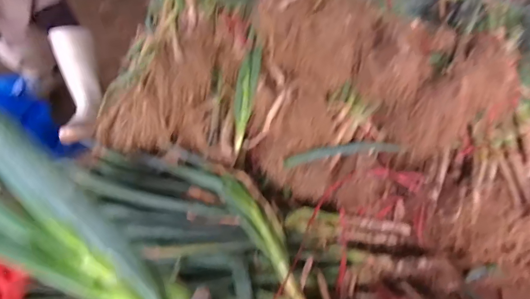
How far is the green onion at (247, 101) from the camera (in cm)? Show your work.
Opposite edges: (256, 35), (234, 153)
Physical size ~ 33.3 cm
Size in the image = sqrt((256 - 234)**2 + (153 - 35)**2) = 120 px
Focal length ~ 360 px
Depth = focal length * physical size / size in the image = 360 * 33.3 / 120 = 99.9 cm
